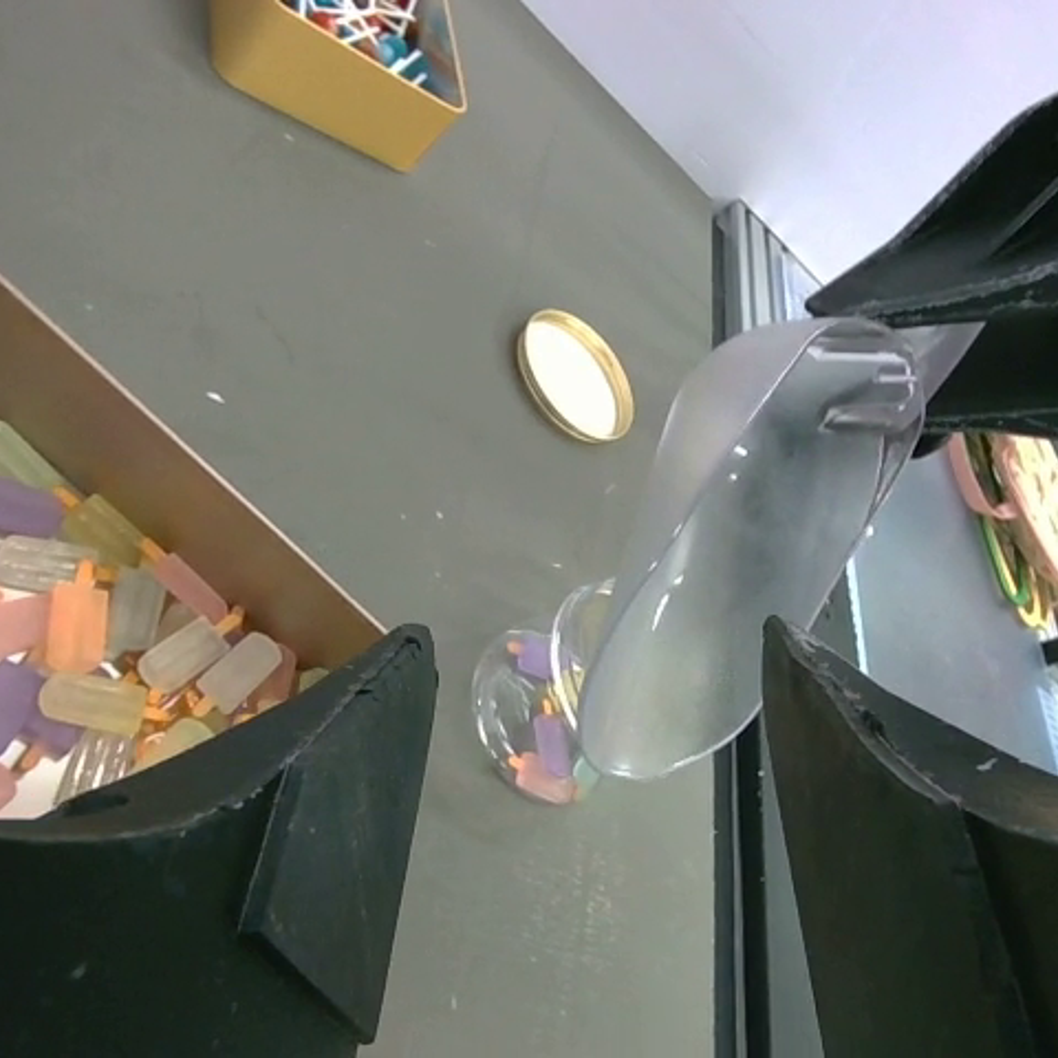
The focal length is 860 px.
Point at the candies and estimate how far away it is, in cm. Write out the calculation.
Location: (71, 629)
Edge pixels: (65, 670), (90, 565)
Apparent span = √((90 − 65)² + (670 − 565)²) = 108 px
Actual span ≈ 3.3 cm
Depth = focal length × actual span / apparent span = 860 × 3.3 / 108 = 26.3 cm
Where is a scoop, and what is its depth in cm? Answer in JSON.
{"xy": [743, 552], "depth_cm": 17.9}
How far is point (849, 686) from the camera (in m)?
0.110
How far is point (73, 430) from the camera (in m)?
0.259
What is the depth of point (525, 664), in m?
0.385
